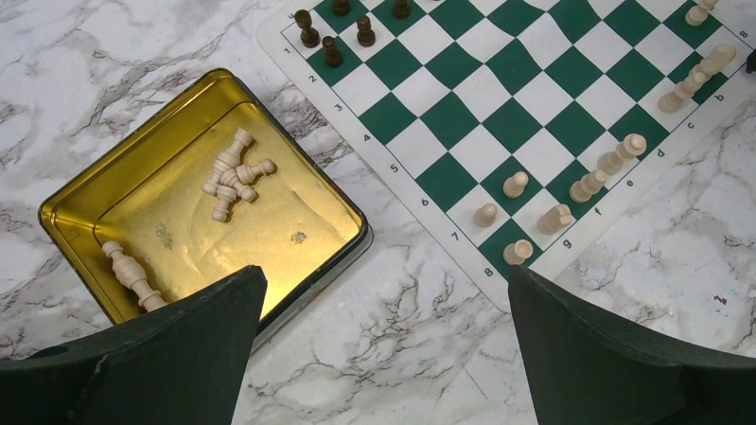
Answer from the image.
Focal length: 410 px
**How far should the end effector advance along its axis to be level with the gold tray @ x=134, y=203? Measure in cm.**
around 14.7 centimetres

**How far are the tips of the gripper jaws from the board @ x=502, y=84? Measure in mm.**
around 257 millimetres

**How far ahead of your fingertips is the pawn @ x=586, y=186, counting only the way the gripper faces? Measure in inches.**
around 5.1 inches

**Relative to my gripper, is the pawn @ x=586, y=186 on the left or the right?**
right

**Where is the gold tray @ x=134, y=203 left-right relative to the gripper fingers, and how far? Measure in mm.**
left by 214 millimetres

